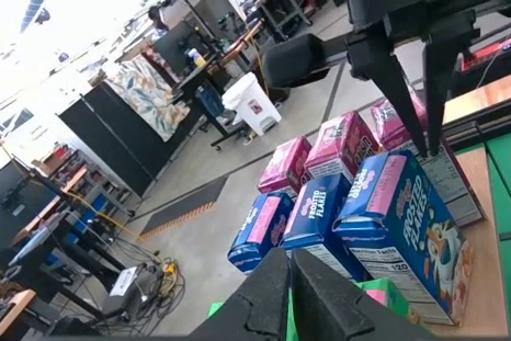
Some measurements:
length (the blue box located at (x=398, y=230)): 5.1 in
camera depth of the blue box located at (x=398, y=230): 8.9 in
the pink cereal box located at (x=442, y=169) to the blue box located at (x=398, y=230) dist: 3.9 in
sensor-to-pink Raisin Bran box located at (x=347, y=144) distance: 12.9 in
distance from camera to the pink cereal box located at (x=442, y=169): 11.3 in
